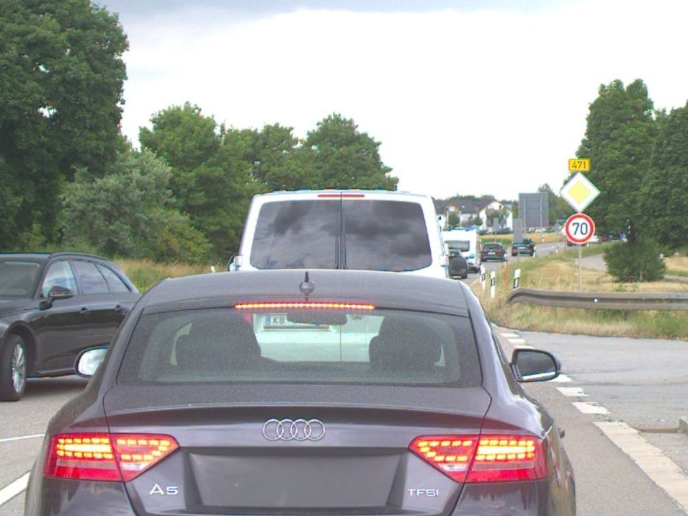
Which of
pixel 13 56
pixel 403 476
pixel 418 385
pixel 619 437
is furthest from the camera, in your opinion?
pixel 13 56

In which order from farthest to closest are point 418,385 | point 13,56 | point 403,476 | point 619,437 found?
1. point 13,56
2. point 619,437
3. point 418,385
4. point 403,476

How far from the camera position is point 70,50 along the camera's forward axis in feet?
242

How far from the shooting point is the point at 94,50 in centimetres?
7498

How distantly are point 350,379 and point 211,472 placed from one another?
50 cm

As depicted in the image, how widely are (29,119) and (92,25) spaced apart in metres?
3.48

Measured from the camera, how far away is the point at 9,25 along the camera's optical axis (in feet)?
241

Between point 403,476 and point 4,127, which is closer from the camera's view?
point 403,476

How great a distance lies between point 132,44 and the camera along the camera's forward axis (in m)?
75.9

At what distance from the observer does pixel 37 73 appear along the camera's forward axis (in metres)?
72.8

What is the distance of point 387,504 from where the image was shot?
7.40 metres

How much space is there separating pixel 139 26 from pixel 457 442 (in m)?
69.7

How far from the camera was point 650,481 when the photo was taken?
15.5 metres

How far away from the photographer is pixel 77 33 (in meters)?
73.9

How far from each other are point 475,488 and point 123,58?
2710 inches

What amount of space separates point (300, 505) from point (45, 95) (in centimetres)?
6596

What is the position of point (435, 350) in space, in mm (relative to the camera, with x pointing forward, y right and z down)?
(7880, 293, 293)

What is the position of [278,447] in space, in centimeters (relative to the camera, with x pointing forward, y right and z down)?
(741, -20, 57)

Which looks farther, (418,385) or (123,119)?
(123,119)

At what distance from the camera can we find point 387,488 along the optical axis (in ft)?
24.3

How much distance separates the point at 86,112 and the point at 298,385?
67.6 meters

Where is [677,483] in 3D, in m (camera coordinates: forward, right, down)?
(15.51, 2.10, 1.41)
